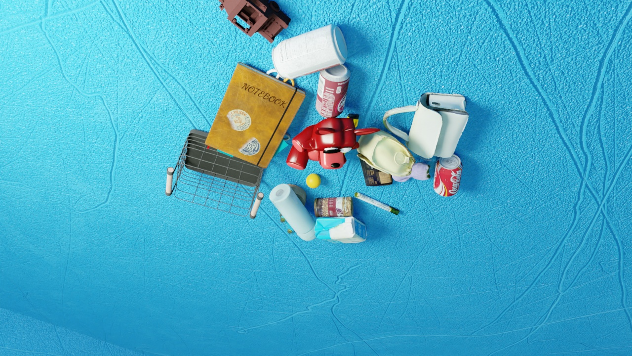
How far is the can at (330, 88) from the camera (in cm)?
97.6
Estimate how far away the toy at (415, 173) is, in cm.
116.8
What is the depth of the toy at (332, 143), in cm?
102.7
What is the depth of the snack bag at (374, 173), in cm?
117.2
